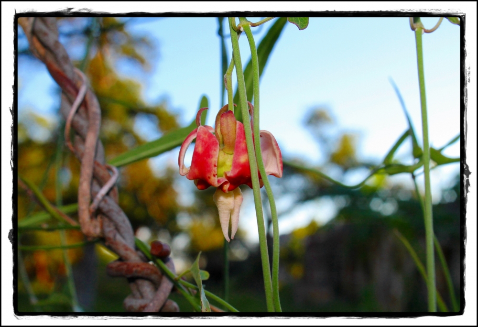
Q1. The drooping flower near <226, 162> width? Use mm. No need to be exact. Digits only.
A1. 22

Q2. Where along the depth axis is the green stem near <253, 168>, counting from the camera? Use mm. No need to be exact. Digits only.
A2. 100

